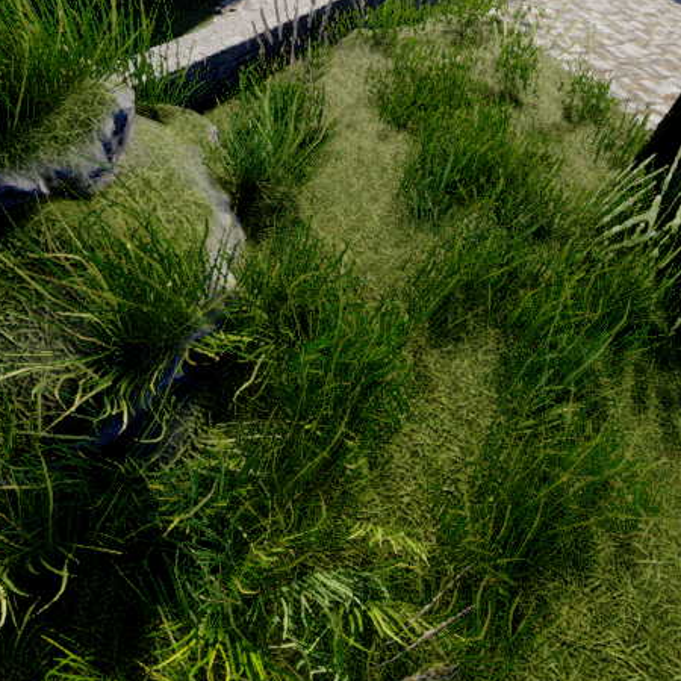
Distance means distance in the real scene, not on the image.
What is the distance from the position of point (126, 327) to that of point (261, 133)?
1.87 meters

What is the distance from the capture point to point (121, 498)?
85.8 inches

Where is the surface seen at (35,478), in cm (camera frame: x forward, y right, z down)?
(222, -134, 59)

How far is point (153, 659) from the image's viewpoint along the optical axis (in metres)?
2.08

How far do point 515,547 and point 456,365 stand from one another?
1058mm

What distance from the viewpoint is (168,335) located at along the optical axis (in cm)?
247

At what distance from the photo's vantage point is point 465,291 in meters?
3.53

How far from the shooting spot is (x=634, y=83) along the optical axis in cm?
639

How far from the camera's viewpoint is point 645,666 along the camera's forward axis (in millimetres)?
2337

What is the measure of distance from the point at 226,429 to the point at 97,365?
71 cm

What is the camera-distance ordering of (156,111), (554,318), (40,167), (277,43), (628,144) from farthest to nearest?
(277,43)
(628,144)
(156,111)
(554,318)
(40,167)

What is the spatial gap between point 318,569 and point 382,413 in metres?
0.88

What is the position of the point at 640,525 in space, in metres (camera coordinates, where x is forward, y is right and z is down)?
(2.72, 1.61, 0.97)

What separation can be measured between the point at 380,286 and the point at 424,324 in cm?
42

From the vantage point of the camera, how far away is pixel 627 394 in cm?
322

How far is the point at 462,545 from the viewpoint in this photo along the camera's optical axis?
2410 mm

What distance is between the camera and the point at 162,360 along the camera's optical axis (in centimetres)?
244

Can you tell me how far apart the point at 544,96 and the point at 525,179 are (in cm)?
245

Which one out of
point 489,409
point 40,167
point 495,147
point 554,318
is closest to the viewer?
point 40,167

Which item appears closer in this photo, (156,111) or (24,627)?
(24,627)

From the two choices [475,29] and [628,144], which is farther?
[475,29]

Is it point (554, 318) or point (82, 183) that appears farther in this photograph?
point (554, 318)

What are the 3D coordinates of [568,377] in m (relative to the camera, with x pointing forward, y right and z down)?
(3.00, 1.39, 0.21)
